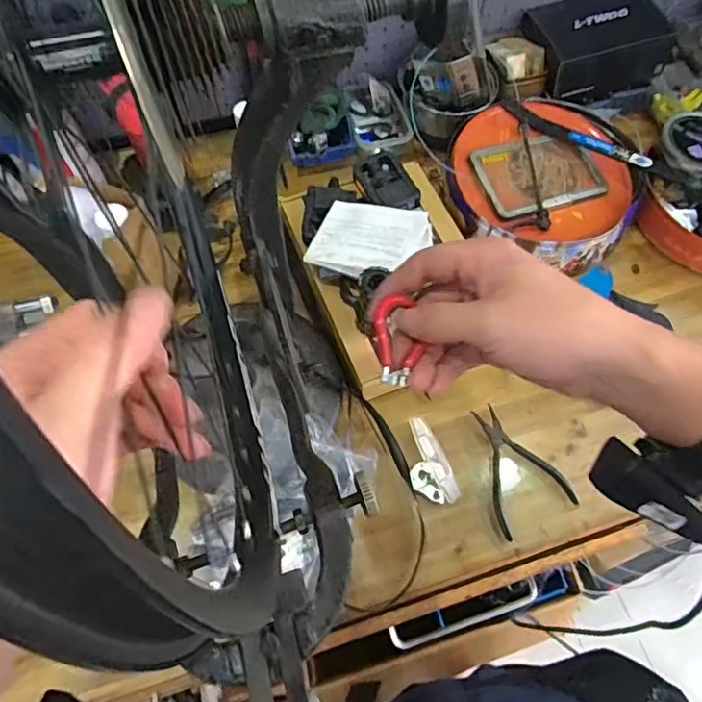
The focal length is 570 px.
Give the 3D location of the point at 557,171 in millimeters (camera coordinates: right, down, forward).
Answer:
(317, -274, 827)

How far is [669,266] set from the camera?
2.753 ft

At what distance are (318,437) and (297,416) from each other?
0.886 ft

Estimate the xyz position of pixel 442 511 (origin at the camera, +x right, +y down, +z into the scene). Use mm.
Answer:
(113, 190, 690)

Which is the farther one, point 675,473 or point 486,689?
point 486,689

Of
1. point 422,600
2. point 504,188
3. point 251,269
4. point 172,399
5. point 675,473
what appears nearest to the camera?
point 172,399

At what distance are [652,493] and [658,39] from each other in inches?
33.30

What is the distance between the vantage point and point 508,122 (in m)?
0.85

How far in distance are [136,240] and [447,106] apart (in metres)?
0.53

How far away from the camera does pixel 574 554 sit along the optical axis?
69.8 centimetres

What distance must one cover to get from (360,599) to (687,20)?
1.12m

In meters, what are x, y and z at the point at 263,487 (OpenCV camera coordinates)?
(-0.056, 0.088, 0.390)

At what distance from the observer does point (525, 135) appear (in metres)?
0.84

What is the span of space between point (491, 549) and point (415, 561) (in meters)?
0.10

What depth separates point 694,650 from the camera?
1.42 metres

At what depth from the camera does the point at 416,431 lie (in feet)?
2.37

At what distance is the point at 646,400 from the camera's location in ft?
0.91

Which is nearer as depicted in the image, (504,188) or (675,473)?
(675,473)

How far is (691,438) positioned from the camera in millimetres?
282

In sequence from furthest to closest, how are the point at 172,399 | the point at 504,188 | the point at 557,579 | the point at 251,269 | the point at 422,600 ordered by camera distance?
1. the point at 557,579
2. the point at 504,188
3. the point at 422,600
4. the point at 251,269
5. the point at 172,399

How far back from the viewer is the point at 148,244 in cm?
69.9

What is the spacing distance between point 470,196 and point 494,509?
1.413ft

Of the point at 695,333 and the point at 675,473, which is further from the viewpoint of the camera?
the point at 695,333
